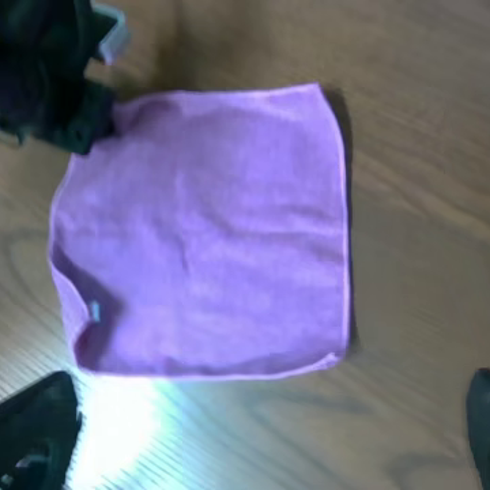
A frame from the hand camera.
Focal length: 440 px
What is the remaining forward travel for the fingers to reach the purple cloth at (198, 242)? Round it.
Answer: Roughly 0.33 m ahead of the tips.
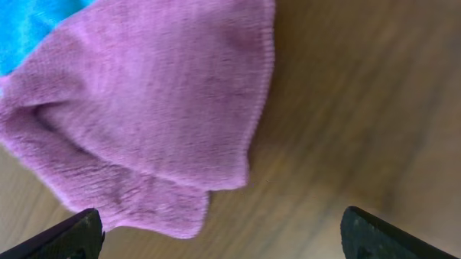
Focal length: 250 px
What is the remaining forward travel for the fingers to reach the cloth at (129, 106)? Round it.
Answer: Roughly 0.08 m ahead of the tips.
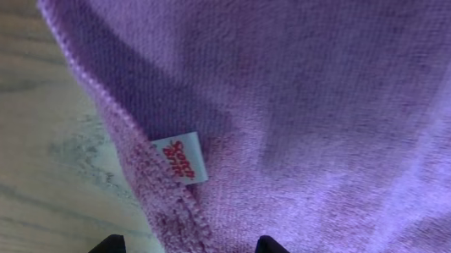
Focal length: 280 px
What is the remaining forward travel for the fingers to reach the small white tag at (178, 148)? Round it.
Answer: Roughly 0.03 m ahead of the tips.
